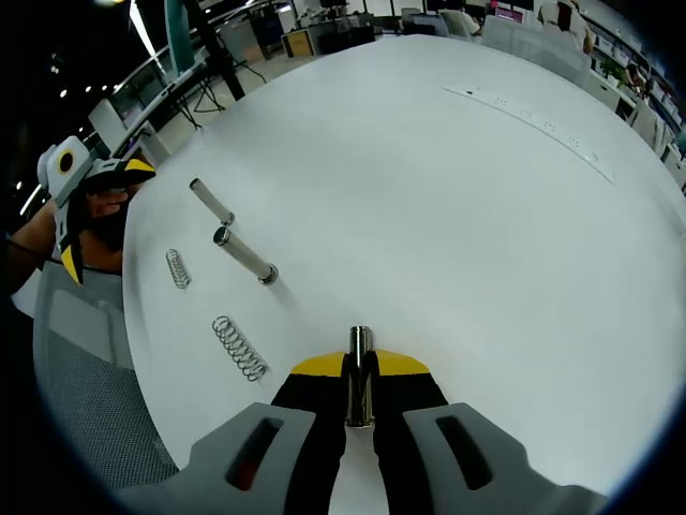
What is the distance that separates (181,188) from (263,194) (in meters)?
0.20

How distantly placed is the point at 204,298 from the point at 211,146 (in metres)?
0.31

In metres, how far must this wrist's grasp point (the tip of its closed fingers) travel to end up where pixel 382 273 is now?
0.06

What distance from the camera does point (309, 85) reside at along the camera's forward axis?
1.206 feet

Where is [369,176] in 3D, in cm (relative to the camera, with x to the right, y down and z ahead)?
(1.5, -6.8, 19.3)

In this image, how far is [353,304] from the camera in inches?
5.56

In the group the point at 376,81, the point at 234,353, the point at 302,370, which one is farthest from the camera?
the point at 376,81

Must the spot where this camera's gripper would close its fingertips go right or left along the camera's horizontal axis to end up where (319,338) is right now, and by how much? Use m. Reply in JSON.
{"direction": "left", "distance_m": 0.024}

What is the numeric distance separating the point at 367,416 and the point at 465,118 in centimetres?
31.1

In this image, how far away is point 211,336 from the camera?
0.484 feet

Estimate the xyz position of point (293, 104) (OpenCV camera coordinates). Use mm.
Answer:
(-101, -256, 323)

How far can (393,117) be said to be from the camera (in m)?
0.24

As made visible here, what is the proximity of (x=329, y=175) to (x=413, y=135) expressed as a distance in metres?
0.10

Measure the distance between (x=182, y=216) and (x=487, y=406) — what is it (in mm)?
361

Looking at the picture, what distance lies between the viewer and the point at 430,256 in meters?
0.15

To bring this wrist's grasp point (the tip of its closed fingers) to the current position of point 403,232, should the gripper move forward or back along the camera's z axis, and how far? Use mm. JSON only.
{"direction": "forward", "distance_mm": 33}

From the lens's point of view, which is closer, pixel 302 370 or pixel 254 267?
pixel 302 370

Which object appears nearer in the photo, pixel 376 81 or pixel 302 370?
pixel 302 370

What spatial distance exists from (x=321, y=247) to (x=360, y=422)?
12.0cm

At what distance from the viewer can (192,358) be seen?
0.460 feet

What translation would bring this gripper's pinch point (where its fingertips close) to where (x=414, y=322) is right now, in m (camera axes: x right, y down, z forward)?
(0.033, -0.020, 0.002)

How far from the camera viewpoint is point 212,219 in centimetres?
21.4

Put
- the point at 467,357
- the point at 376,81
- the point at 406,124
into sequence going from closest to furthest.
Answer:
the point at 467,357
the point at 406,124
the point at 376,81

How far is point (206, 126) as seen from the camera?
1.356 feet

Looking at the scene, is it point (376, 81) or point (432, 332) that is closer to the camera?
point (432, 332)

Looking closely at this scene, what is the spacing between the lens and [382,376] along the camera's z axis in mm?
85

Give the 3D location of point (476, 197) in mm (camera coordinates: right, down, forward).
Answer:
(101, -45, 161)
